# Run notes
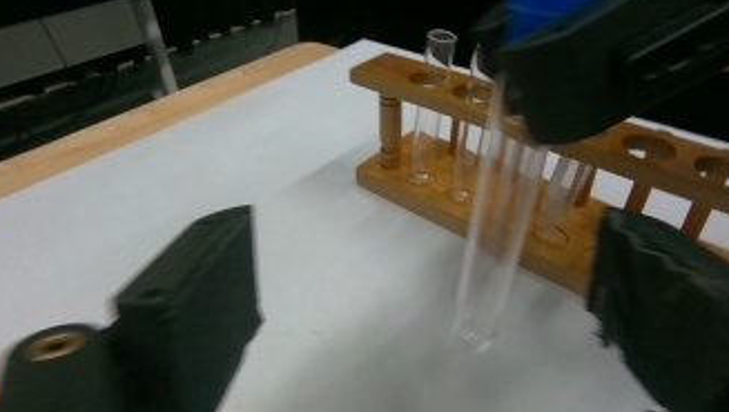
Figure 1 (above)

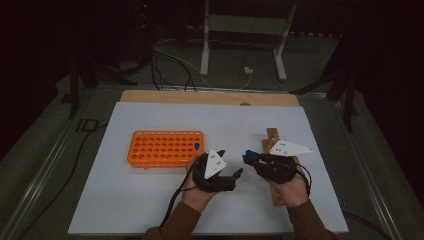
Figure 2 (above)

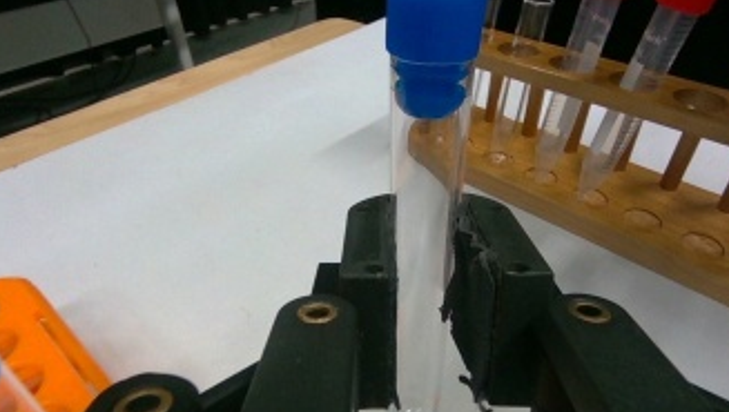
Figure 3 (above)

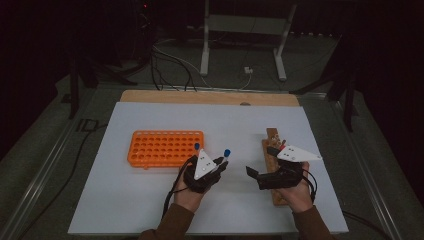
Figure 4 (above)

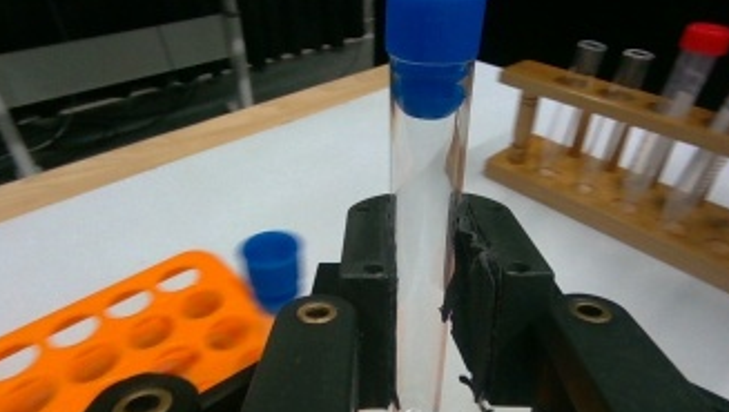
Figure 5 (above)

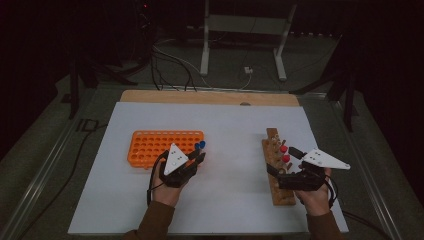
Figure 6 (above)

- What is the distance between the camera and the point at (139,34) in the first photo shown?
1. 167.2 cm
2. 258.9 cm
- 1
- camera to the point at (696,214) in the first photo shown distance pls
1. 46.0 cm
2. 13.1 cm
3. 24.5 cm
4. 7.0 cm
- 3
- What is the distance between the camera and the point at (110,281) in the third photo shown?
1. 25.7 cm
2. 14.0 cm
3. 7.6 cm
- 1
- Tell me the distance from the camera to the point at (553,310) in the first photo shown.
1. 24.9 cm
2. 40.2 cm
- 1
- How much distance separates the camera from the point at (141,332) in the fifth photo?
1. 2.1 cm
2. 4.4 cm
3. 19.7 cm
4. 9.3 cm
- 3
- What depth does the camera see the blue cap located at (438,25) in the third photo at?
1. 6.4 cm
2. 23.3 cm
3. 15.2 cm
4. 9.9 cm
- 1
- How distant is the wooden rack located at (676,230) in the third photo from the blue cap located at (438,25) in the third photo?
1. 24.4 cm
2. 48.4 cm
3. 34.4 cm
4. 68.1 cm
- 1
